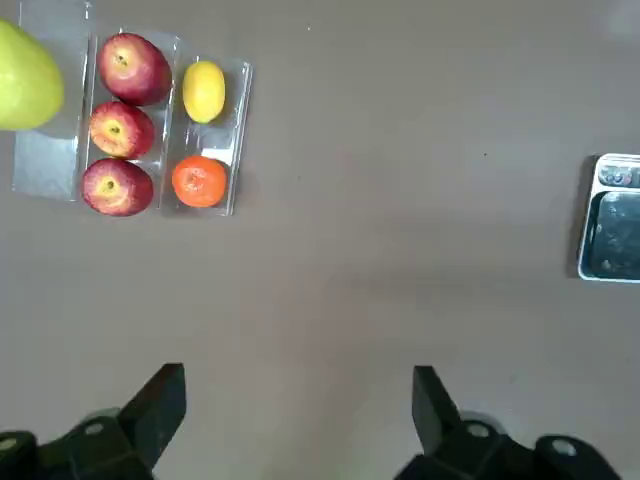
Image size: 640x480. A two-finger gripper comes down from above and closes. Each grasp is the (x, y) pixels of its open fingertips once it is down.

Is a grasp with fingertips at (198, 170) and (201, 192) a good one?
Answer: No

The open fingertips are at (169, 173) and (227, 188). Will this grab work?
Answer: No

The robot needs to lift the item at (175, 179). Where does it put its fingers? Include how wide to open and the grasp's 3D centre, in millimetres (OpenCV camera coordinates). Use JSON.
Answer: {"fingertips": [[200, 212], [201, 149]], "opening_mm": 90, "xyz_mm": [-175, -93, 564]}

